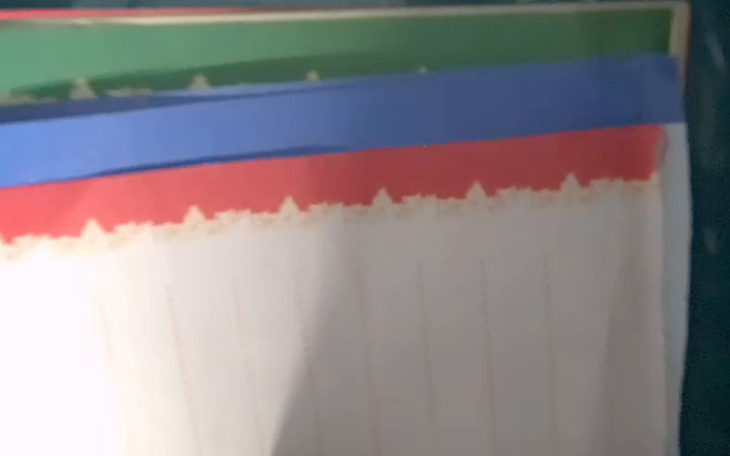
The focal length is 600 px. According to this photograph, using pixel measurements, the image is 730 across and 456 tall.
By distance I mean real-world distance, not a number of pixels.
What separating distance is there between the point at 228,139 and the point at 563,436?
65 mm

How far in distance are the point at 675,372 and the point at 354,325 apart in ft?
0.16

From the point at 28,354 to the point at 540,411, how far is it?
0.08 meters

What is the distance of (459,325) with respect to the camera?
3.54 inches

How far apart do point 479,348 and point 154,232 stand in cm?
4.9

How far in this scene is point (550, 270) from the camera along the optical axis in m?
0.09

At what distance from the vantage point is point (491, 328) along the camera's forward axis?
0.09 meters

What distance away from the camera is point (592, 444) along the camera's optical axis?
3.64 inches

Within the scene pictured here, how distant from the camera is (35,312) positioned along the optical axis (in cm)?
9.7

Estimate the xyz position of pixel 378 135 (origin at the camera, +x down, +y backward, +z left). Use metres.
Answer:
(-0.012, -0.083, -0.002)

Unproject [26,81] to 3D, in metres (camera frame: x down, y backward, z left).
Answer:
(-0.019, -0.090, 0.044)

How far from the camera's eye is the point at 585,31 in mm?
78

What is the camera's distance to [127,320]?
0.314 feet

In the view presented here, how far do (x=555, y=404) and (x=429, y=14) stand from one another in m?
0.06

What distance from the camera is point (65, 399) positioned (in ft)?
0.33

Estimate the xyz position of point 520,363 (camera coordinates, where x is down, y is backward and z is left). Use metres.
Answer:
(0.019, -0.090, -0.024)

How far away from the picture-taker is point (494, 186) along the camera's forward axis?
83mm

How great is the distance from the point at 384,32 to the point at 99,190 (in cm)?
4.4
